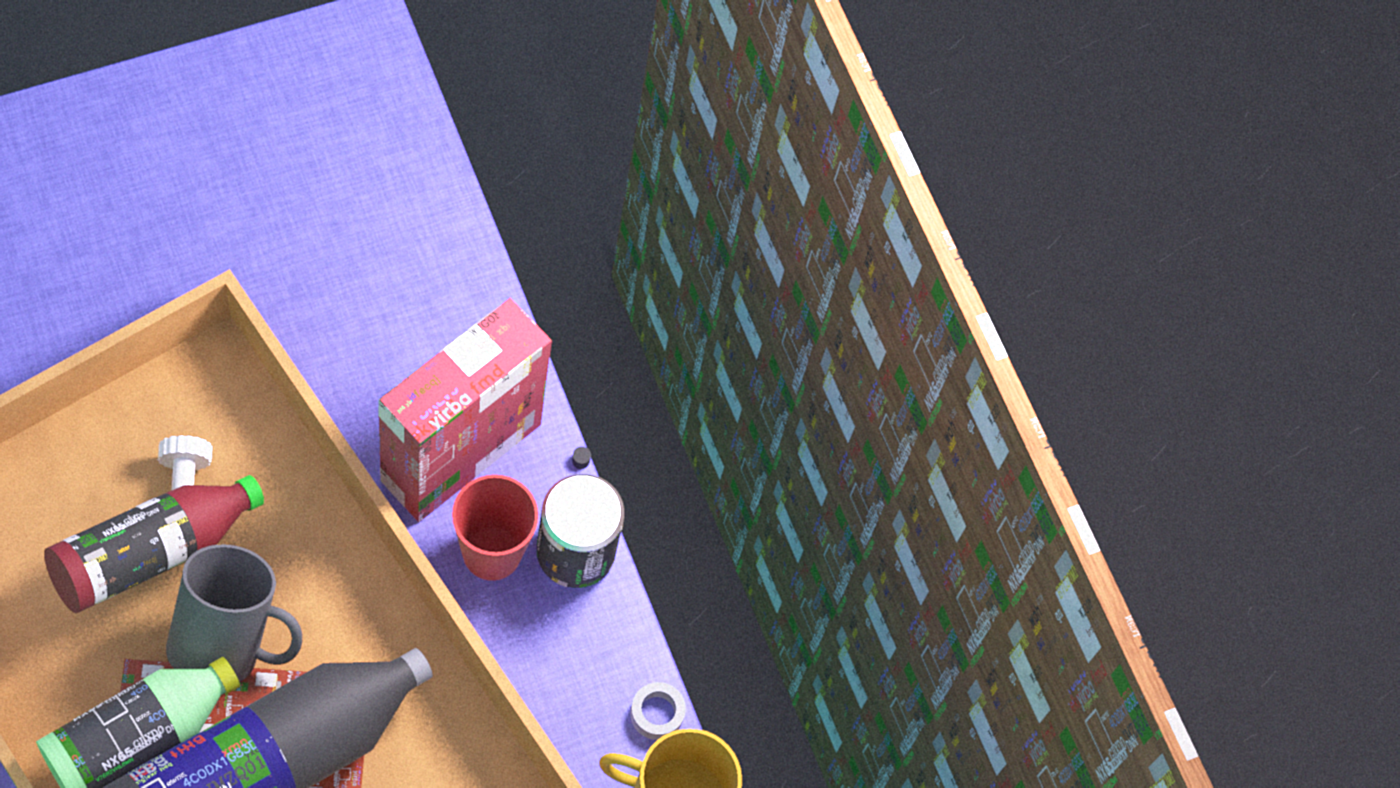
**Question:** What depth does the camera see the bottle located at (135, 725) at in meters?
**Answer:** 2.19

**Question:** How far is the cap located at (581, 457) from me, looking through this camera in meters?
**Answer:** 2.43

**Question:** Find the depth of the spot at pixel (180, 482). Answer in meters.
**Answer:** 2.35

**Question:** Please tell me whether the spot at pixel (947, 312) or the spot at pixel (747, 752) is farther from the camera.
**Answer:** spot at pixel (747, 752)

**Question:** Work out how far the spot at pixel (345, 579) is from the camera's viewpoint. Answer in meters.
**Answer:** 2.37

